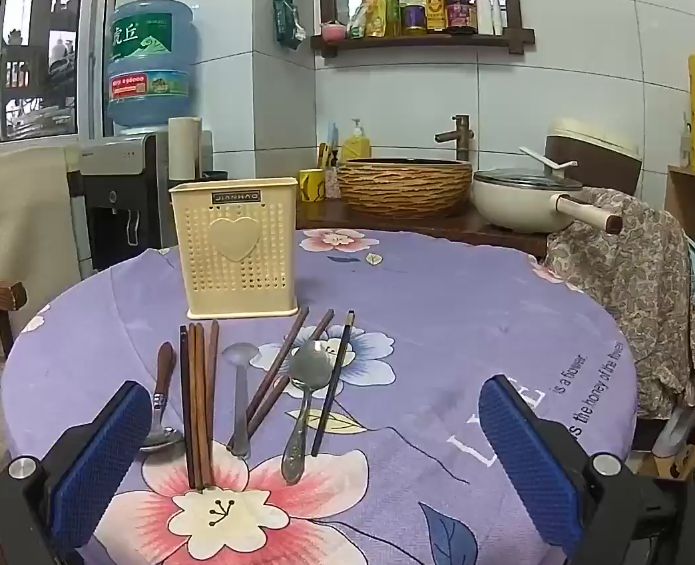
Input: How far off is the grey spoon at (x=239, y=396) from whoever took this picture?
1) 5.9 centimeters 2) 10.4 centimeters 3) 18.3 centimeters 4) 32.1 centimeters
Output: 4) 32.1 centimeters
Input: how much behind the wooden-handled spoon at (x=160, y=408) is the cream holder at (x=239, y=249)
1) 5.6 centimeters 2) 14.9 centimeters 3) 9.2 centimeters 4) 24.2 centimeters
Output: 2) 14.9 centimeters
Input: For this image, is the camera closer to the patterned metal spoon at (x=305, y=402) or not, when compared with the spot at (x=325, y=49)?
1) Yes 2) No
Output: 1) Yes
